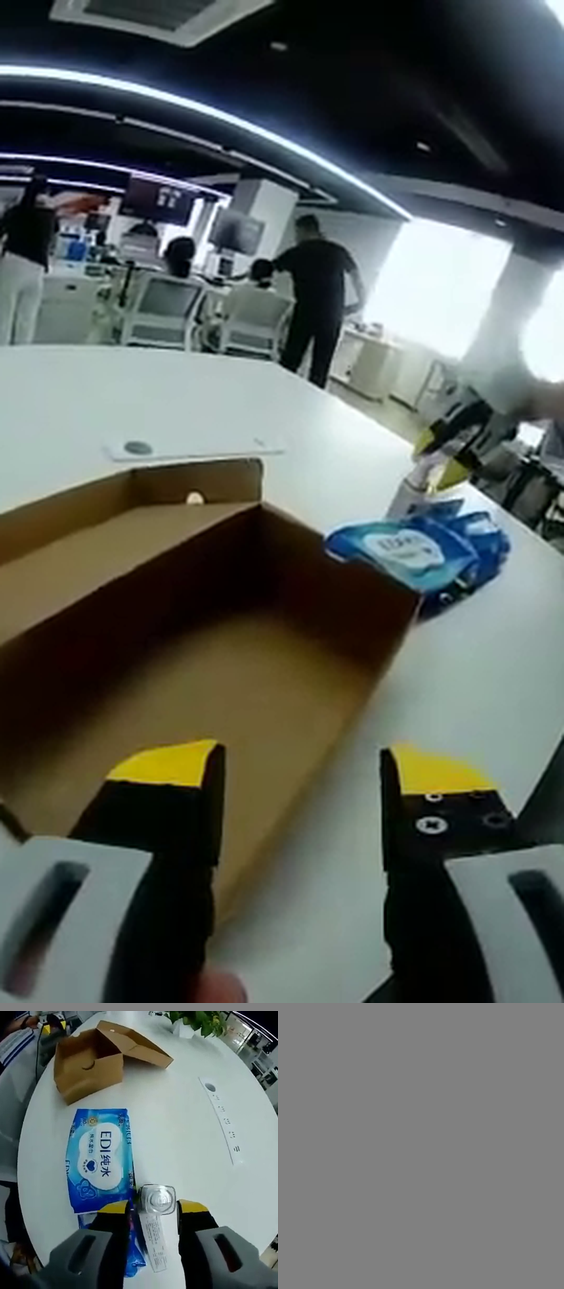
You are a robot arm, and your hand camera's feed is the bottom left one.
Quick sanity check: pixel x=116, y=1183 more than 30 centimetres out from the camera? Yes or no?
No
